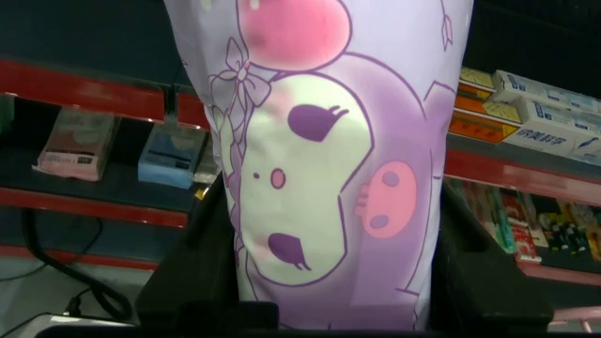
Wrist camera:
Check whether the camera can see a blue packet. (Y/N) -> Y
Estimate depth: the spot at pixel [516, 90]. Report lengths in cm. -> 38.6
Checking: how far is the spot at pixel [567, 63] from the spot at pixel [117, 253], in cm? -> 126.3
Find a pink packet. Give the pixel, then the depth in cm. If it isn't there, say "skip". -> [77, 141], 67.9 cm
